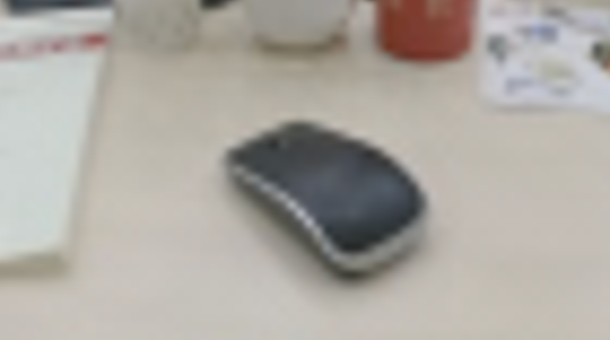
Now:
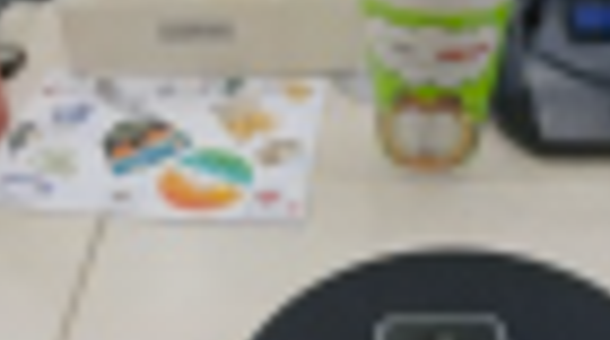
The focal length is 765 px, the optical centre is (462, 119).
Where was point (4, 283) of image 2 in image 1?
[575, 171]
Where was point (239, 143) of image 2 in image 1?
out of view
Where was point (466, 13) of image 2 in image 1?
out of view
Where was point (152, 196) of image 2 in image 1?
out of view
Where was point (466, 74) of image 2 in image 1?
out of view
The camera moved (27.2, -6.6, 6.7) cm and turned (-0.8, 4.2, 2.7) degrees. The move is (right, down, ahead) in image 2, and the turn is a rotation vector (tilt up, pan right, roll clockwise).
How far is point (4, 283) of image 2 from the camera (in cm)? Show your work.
Same point in image 1: (575, 171)
Lens distortion: too large to triangulate
Estimated depth ≈ 34.2 cm
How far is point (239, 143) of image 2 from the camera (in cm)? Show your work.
Same point in image 1: out of view, so can't triangulate
Estimated depth ≈ 45.5 cm
